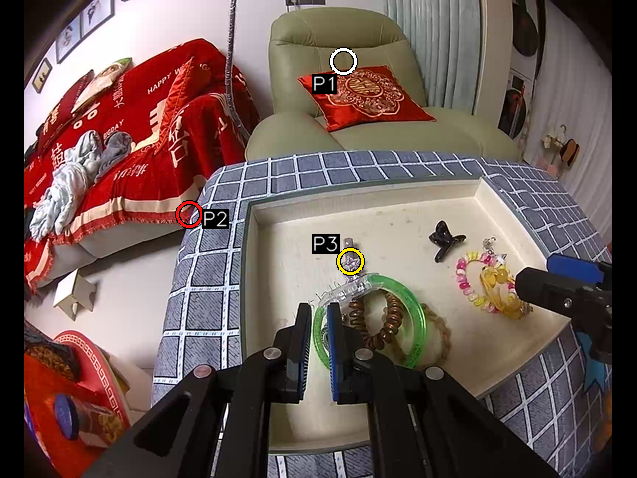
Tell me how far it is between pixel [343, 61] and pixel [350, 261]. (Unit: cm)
106.8

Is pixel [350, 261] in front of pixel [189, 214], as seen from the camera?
Yes.

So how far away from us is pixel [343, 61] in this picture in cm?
77.7

